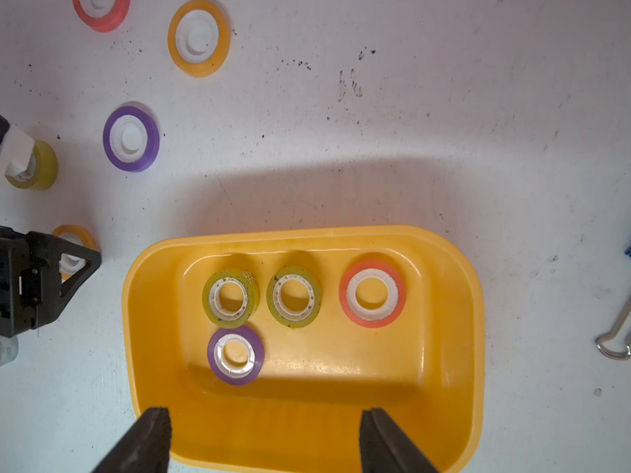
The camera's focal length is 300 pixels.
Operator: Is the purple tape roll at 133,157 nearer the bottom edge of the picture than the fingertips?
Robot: No.
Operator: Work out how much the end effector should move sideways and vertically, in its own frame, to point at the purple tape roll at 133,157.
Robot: Left 5.2 inches and up 1.7 inches.
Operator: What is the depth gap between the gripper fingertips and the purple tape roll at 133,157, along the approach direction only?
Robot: 8.7 inches.
